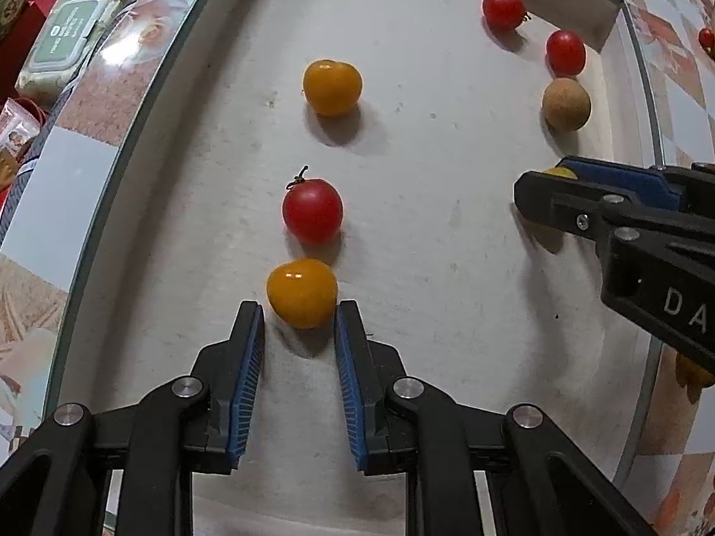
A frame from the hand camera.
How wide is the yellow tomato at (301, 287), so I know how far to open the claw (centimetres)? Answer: 2.1 centimetres.
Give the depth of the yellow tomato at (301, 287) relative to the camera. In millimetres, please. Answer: 114 millimetres.
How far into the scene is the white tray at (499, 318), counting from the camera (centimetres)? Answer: 13.2 centimetres.
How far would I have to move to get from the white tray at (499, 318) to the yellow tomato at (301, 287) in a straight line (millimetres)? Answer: 79 millimetres.
